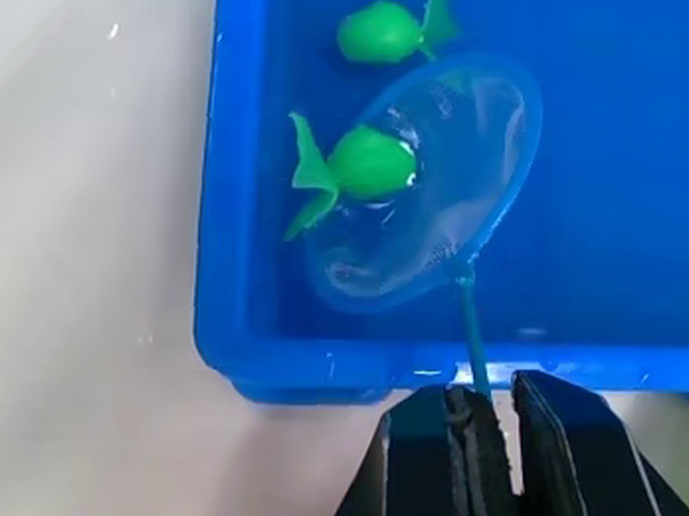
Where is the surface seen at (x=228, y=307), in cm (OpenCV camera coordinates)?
(-2.5, 1.1, 17.4)

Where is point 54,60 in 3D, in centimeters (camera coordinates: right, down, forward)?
(-8.7, -5.9, 25.3)

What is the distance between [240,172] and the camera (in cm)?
18.1

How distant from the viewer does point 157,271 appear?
0.236 metres

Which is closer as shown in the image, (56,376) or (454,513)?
(454,513)

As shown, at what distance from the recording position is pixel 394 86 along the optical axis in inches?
8.57

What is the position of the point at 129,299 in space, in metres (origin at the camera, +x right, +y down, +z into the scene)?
(-0.062, 0.013, 0.235)

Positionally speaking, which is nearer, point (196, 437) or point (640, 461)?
point (640, 461)

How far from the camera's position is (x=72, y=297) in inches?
9.28

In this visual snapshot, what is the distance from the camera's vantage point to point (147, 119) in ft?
0.810

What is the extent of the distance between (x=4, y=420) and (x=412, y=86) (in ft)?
0.482

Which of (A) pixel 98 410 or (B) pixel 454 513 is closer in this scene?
(B) pixel 454 513

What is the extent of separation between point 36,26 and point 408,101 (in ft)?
0.401

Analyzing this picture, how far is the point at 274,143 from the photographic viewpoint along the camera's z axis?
20.6 cm

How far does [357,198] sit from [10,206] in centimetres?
10.5

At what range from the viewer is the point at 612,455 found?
0.222 feet

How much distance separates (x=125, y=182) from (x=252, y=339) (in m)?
0.092

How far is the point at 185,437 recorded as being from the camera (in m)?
0.224

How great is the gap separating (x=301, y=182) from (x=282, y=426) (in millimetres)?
70

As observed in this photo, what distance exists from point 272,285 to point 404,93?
63mm

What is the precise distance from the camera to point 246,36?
189 millimetres
